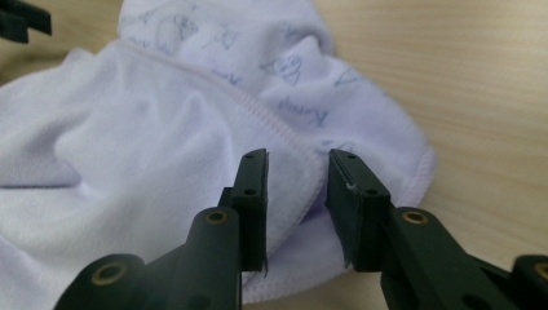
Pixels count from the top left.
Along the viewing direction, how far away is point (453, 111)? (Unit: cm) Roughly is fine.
16cm
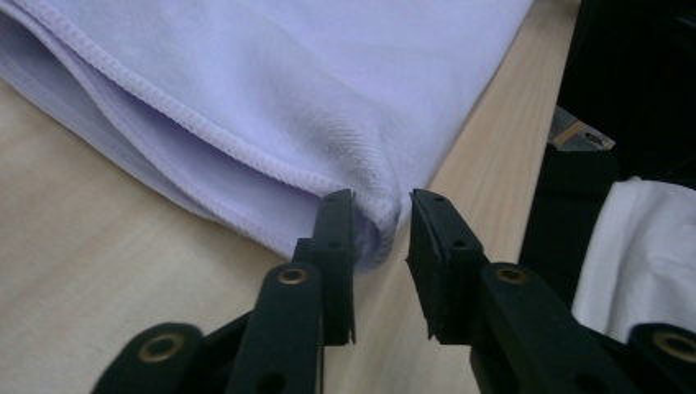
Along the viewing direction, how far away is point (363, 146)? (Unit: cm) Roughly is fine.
12cm
